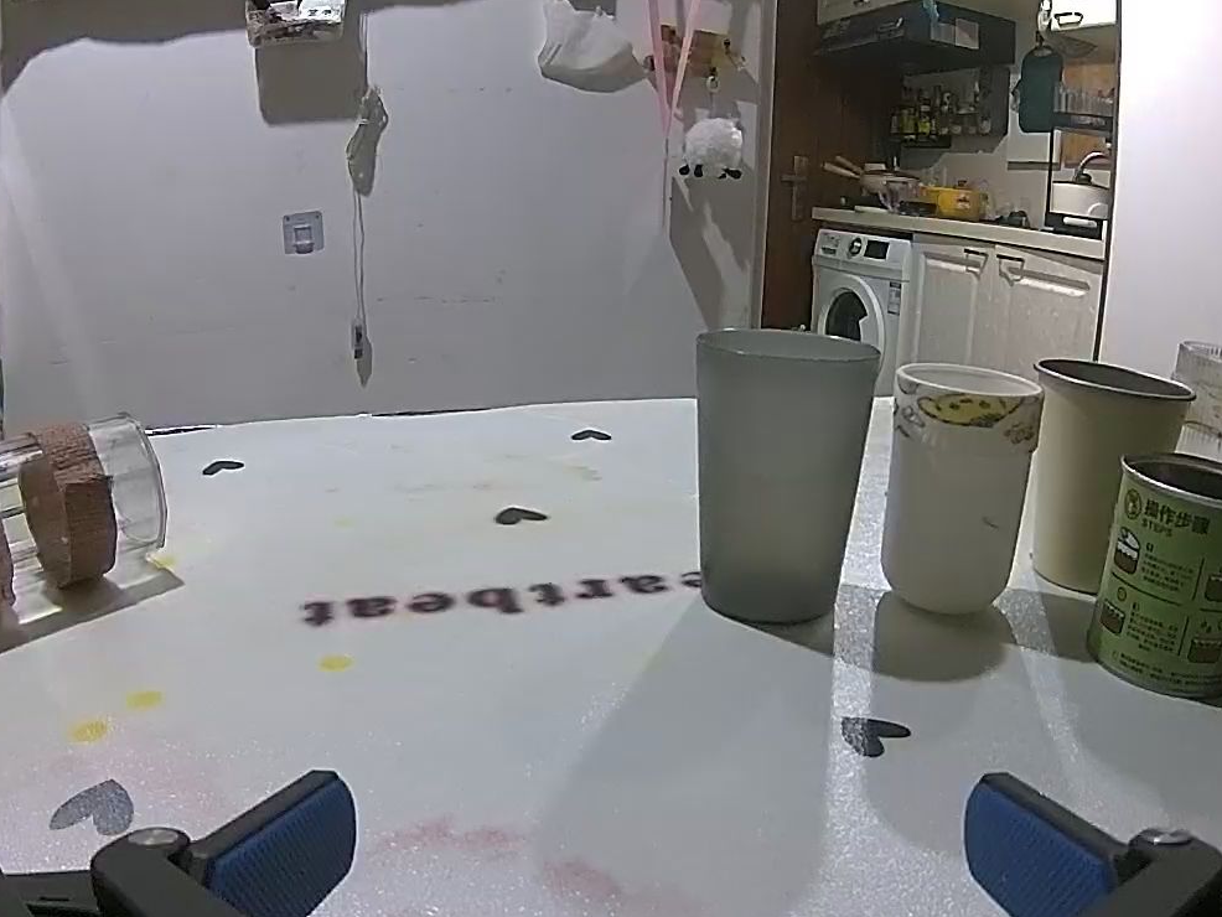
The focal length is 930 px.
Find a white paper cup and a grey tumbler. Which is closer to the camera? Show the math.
White paper cup: pixel (1106, 413), depth ≈ 38.2 cm
Grey tumbler: pixel (782, 402), depth ≈ 34.4 cm
Comparison: 34.4 < 38.2
Answer: grey tumbler
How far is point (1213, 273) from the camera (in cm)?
162.0
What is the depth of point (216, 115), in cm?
104.4
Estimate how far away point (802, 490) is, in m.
0.36
